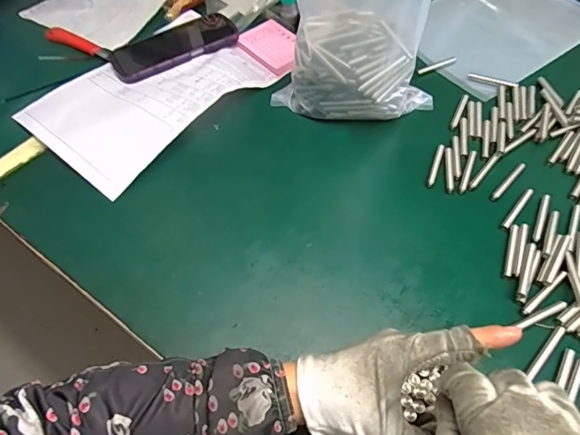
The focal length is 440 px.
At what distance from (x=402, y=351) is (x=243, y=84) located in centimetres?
38.0

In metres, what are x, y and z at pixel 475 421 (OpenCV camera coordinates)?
(0.087, 0.095, 0.205)

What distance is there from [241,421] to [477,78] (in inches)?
19.35

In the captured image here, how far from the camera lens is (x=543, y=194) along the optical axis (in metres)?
0.435

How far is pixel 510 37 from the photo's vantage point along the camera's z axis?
0.597 meters

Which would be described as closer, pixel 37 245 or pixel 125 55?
pixel 37 245

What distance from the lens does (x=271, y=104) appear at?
543 mm

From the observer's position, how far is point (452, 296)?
0.379 m

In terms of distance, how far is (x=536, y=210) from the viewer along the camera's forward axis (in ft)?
1.393

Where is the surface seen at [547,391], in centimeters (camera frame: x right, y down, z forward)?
(12.9, 8.7, 22.0)

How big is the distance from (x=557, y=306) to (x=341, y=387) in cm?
21.1

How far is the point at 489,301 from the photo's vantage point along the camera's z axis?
374 mm

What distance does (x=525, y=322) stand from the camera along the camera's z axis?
1.177 ft

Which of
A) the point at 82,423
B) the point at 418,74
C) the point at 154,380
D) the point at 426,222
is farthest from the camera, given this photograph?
the point at 418,74

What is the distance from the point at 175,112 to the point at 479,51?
40.2 cm

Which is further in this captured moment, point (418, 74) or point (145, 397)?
point (418, 74)

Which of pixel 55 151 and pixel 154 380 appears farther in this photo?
pixel 55 151

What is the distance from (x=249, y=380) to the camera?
28.4cm

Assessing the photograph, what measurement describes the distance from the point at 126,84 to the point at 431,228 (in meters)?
0.422

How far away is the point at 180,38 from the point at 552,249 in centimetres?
64.3

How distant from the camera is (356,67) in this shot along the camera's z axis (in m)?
0.458

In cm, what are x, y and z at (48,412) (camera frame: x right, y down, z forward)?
(-13.9, 11.3, 25.3)

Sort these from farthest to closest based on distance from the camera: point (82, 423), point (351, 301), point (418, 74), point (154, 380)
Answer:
point (418, 74), point (351, 301), point (154, 380), point (82, 423)
